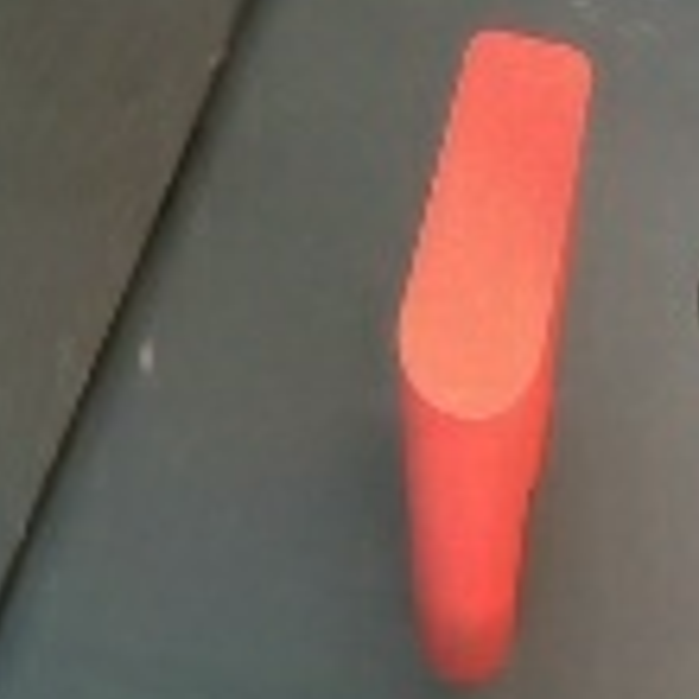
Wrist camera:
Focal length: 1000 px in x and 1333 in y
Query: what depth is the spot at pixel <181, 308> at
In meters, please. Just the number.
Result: 0.291
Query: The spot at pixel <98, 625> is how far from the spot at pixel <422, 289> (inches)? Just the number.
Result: 5.1
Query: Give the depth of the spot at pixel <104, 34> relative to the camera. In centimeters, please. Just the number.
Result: 29.0
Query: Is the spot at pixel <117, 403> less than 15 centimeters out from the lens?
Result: No.
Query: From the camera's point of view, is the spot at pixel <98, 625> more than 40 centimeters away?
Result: No.
